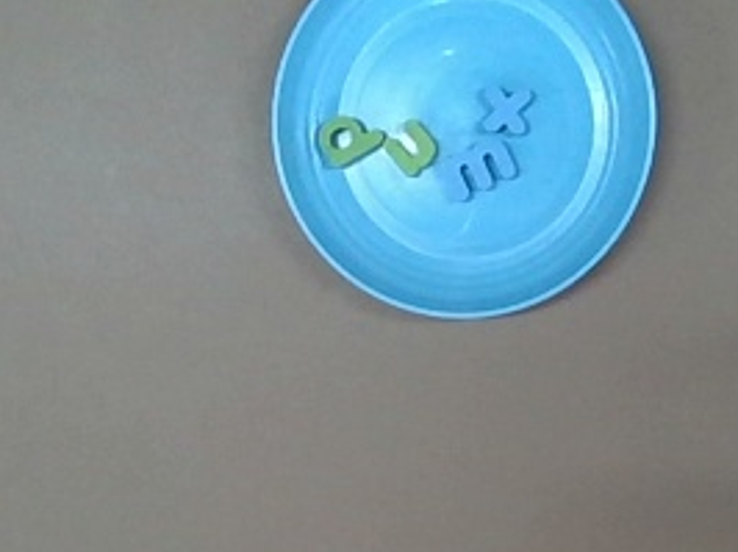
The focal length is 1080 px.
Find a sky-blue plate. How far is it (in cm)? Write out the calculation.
Position in the image: (597, 48)
Opposite edges: (273, 122), (656, 122)
Size in the image = 656 − 273 = 383 px
Real size ≈ 20.0 cm
Distance = focal length × real size / size in the image = 1080 × 20.0 / 383 = 56.4 cm
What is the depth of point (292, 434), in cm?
61.9
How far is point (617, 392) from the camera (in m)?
0.604
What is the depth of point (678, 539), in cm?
61.8
